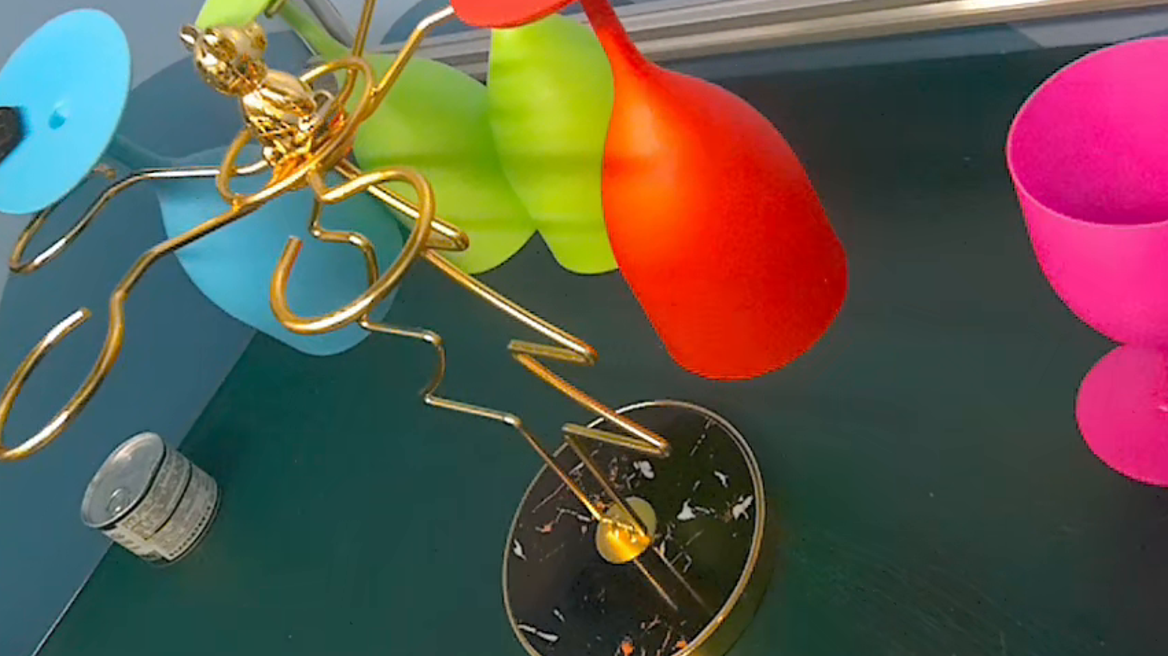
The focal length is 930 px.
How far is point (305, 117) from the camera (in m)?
0.311
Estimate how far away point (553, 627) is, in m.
0.485
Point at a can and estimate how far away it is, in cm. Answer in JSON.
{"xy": [154, 494], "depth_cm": 68.5}
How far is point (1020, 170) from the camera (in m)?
0.331
